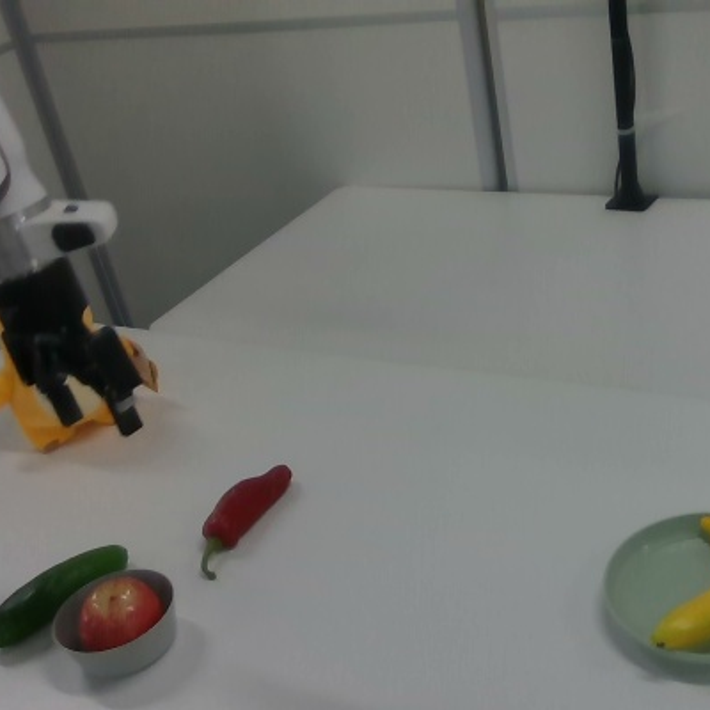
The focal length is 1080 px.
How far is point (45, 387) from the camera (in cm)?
101.0
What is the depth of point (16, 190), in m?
0.885
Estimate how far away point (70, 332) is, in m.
0.940
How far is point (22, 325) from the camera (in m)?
0.926
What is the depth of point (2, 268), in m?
0.894
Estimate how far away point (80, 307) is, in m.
0.948
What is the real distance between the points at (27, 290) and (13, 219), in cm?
6.2
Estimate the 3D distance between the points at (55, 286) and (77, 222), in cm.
6.2
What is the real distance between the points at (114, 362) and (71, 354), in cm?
4.4
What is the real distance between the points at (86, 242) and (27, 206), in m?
0.054
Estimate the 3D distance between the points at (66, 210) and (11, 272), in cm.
7.0
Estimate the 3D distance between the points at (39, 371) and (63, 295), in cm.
9.6
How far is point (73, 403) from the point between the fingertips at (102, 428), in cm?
4.8
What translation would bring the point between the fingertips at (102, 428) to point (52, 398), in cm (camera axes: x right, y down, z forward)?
-4.8, -2.9, 0.3
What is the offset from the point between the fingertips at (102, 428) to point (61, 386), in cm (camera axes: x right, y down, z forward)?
-4.3, -4.1, 1.1
